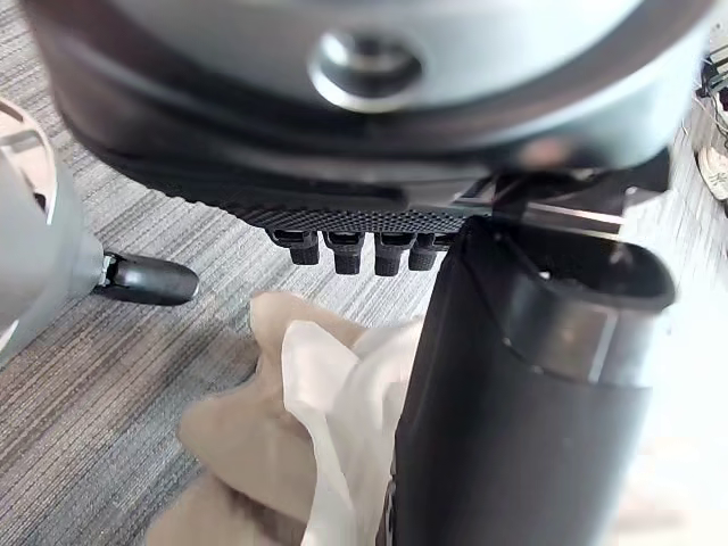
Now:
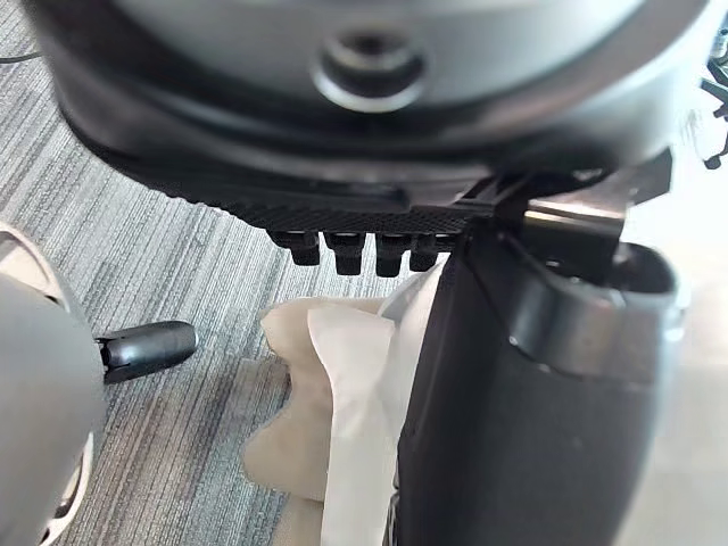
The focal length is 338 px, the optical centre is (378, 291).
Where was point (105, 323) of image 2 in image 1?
[126, 244]
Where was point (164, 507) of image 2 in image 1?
[94, 429]
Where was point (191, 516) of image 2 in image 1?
[113, 449]
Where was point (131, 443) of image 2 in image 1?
[95, 357]
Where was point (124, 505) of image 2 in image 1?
[62, 410]
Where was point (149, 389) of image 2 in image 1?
[134, 317]
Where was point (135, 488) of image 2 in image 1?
[79, 400]
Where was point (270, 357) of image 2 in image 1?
[250, 336]
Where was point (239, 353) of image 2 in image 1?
[226, 320]
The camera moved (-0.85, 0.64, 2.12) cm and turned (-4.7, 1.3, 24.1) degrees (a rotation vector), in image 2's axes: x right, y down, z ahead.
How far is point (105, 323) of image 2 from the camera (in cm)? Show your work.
In image 1: (126, 244)
Lens distortion: small
With the camera's turn undone = (126, 244) rotated by (4.7, -1.3, -24.1) degrees = (111, 327)
Shift in x = 111 - 105 = 6 px, too small to triangulate
Depth: about 48.6 cm
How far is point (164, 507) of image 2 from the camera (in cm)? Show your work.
In image 1: (94, 429)
Lens distortion: small
With the camera's turn undone = (94, 429) rotated by (4.7, -1.3, -24.1) degrees = (167, 502)
Shift in y = 502 - 507 = -5 px, too small to triangulate
Depth: about 47.4 cm
